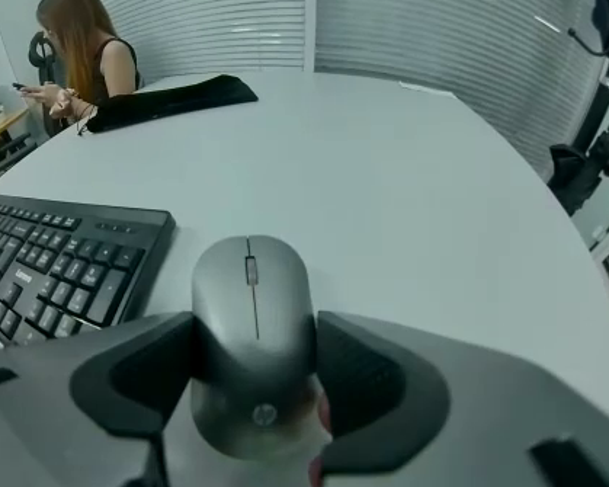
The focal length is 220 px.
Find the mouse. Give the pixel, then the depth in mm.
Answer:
(252, 326), 87 mm

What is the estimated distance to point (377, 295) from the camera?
5.75 inches

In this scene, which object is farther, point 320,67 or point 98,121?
point 320,67

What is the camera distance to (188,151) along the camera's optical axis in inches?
9.17

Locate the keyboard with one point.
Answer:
[51, 260]

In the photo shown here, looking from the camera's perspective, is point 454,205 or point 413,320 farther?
point 454,205

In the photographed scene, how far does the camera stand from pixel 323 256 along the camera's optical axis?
16.1 cm

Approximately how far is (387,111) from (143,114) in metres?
0.463

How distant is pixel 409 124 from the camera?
328 millimetres

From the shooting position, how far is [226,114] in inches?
12.41

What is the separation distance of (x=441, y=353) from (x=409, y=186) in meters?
0.199

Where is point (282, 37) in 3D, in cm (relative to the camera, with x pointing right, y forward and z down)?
(-3.5, 48.7, -61.3)

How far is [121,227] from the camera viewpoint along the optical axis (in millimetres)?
130

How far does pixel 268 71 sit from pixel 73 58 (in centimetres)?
63.5

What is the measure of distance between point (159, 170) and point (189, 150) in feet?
0.168

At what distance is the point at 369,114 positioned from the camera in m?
0.340

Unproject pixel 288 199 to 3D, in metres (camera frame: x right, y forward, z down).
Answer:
(-0.014, 0.193, -0.039)

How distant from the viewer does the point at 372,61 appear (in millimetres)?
529

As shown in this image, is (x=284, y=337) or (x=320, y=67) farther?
(x=320, y=67)
